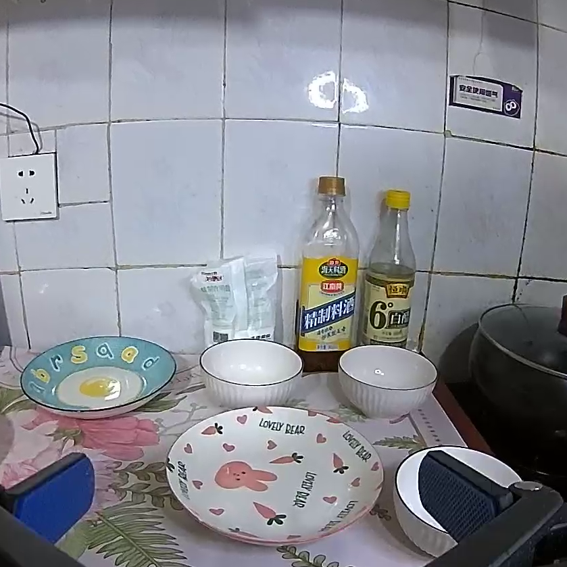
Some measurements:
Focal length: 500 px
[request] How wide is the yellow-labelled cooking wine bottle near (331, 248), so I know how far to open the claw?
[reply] 7.3 centimeters
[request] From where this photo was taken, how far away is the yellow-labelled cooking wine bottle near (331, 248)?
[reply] 64.0 centimeters
